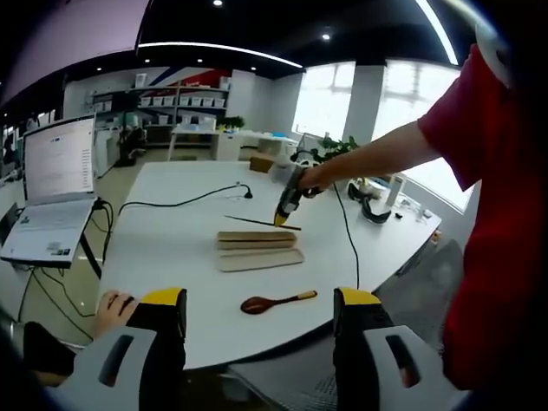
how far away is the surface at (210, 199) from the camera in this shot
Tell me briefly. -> Around 0.72 m.
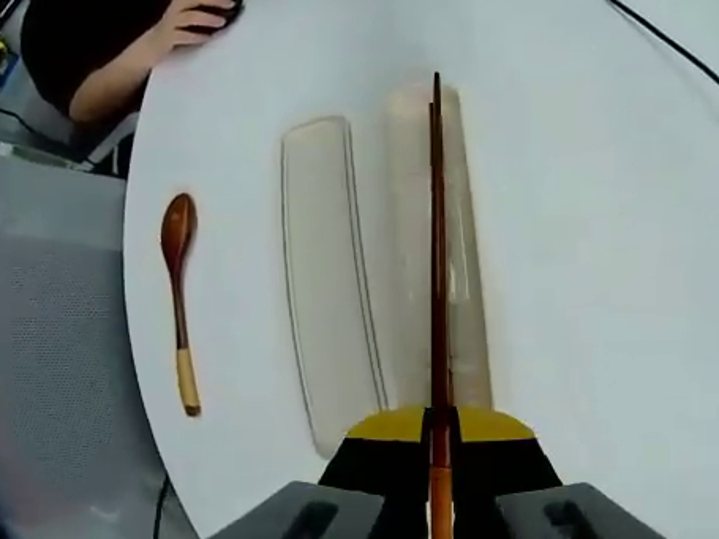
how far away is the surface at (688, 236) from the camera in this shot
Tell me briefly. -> Around 0.15 m.
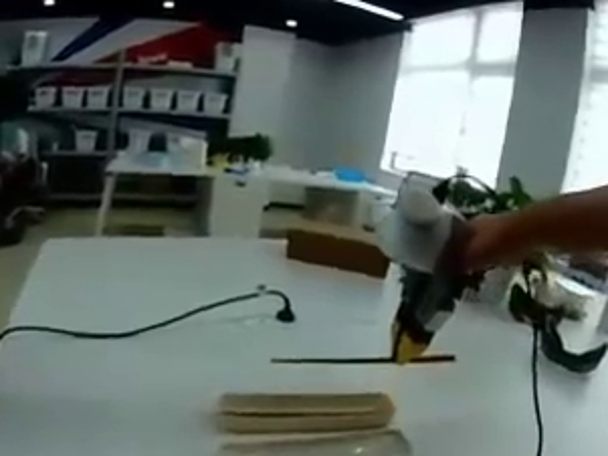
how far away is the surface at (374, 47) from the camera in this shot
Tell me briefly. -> Around 5.35 m.
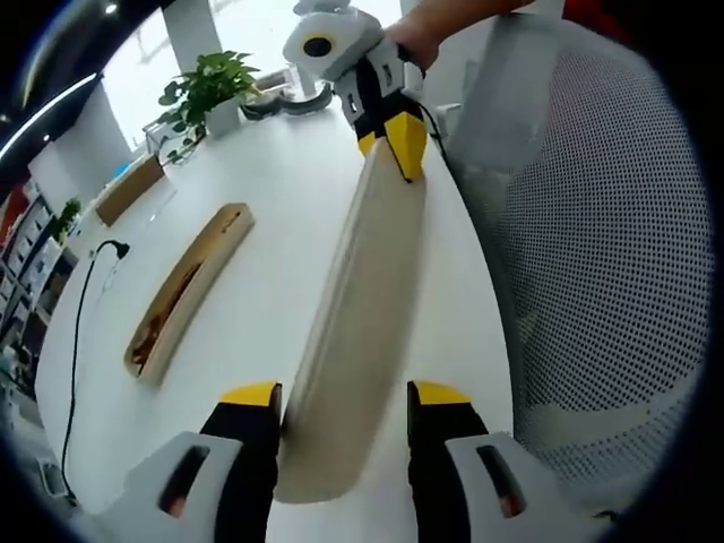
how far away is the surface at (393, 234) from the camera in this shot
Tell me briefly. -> Around 0.13 m.
